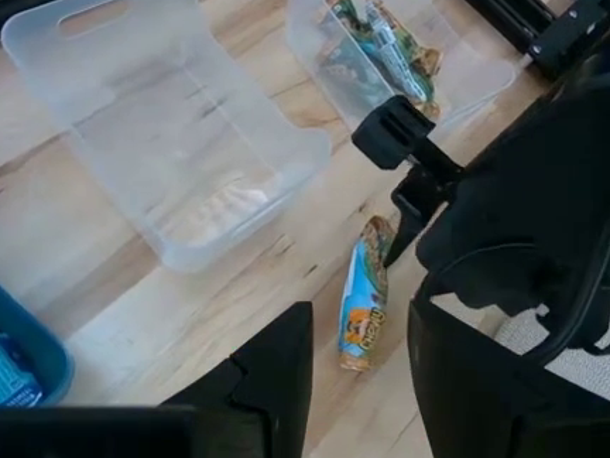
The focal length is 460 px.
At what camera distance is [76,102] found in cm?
37.3

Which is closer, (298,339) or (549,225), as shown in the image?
(298,339)

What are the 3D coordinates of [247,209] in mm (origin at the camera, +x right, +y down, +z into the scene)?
(-46, -15, 378)

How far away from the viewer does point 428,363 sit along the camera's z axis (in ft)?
0.286

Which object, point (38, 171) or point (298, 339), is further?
point (38, 171)

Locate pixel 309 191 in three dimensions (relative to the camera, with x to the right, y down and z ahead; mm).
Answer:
(5, -32, 401)

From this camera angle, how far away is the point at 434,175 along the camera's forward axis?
26.4 cm

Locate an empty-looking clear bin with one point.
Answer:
[172, 140]

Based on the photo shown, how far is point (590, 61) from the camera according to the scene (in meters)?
0.148

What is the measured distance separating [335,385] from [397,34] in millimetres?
333

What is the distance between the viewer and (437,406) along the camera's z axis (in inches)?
3.30

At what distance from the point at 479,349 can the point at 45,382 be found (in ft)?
0.959

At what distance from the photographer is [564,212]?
0.159 meters

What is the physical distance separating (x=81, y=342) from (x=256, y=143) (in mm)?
208

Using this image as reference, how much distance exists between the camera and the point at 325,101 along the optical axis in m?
0.441

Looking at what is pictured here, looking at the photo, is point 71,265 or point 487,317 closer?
point 71,265

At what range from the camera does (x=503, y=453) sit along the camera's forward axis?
60 mm

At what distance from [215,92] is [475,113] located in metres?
0.274
